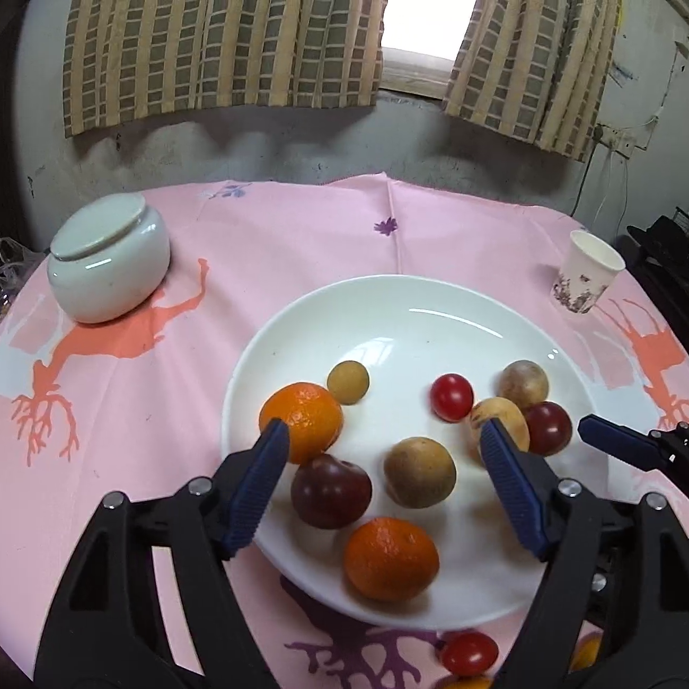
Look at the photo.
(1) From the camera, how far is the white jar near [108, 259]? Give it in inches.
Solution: 7.4 in
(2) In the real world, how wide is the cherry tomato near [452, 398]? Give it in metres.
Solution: 0.029 m
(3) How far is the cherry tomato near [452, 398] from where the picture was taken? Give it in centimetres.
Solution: 20.3 cm
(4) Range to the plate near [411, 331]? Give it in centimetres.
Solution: 26.1 cm
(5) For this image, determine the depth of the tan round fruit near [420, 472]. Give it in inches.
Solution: 6.2 in
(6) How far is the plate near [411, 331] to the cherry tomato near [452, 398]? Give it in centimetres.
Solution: 7.6 cm
